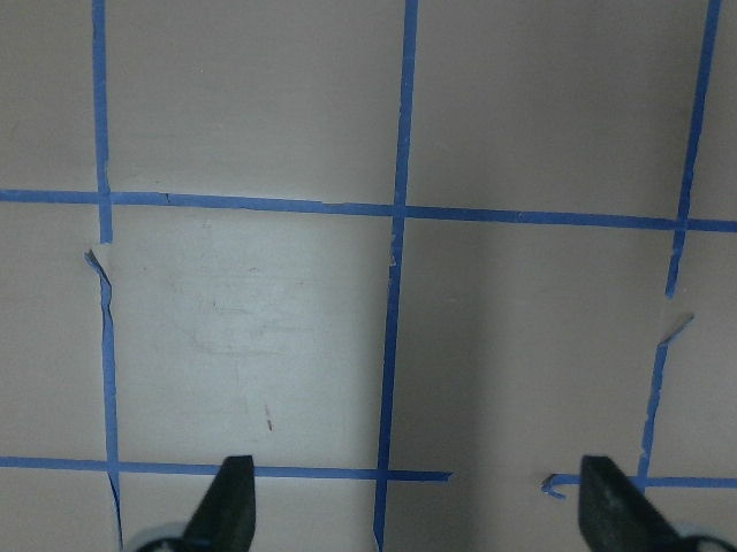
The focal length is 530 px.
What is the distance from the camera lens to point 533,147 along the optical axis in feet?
1.438

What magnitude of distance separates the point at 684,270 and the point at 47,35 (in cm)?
55.6

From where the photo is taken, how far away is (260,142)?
0.430 metres

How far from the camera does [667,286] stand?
463mm

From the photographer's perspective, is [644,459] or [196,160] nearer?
[196,160]

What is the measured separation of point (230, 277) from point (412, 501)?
26.4 centimetres

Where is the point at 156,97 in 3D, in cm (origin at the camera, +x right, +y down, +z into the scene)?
(-17.2, -14.1, 42.2)

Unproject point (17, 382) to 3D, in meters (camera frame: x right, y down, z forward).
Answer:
(-0.308, 0.093, 0.460)

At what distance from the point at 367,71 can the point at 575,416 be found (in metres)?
0.351

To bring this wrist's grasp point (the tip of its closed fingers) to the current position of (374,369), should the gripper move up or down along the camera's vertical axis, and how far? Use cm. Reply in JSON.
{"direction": "down", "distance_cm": 2.5}

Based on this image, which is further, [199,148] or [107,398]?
[107,398]

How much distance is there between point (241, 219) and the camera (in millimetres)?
441

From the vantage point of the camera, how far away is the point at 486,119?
1.421 ft

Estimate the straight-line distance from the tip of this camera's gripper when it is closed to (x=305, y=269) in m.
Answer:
0.305

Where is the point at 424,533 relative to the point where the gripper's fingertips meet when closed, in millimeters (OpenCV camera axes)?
(36, 184, 338)

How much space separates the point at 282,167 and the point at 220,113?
0.064 metres

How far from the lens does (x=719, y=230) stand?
1.496ft

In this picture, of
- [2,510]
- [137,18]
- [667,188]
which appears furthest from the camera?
[2,510]

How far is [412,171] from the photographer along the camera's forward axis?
0.439 meters

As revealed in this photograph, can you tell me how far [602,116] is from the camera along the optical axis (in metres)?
0.436

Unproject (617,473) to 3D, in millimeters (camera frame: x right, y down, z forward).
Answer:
(61, 49, 132)

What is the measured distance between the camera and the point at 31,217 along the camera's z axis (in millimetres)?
436

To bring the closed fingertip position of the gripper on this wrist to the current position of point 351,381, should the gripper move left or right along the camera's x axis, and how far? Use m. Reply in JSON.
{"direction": "left", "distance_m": 0.031}

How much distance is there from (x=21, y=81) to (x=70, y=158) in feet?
0.223

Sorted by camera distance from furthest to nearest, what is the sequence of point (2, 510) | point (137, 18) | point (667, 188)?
point (2, 510)
point (667, 188)
point (137, 18)

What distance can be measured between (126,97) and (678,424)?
556 mm
